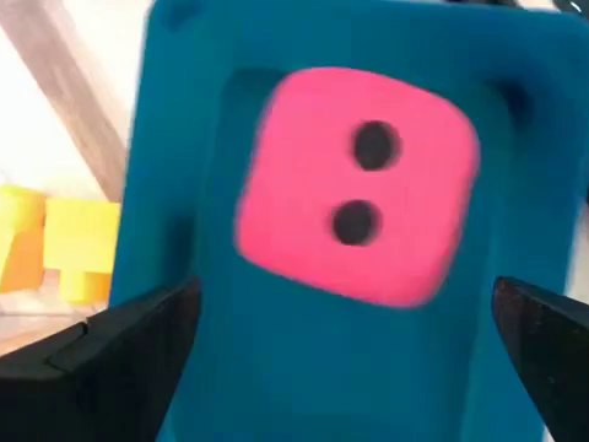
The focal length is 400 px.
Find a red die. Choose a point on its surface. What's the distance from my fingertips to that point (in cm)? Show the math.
Where the fingertips would meet: pixel (351, 292), depth ~ 10.9 cm
Red die: pixel (356, 195), depth ~ 14.3 cm
Forward = object depth - fingertip depth = 14.3 - 10.9 = 3.4 cm
Right of the fingertips ~ 0.5 cm
Down from the fingertips ~ -2.9 cm
Total distance = sqrt(forward**2 + right**2 + down**2) = sqrt(3.4**2 + 0.5**2 + (-2.9)**2) = 4.5 cm
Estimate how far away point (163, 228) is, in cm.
20.5
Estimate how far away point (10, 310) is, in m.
0.254
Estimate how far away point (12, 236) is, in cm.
22.0
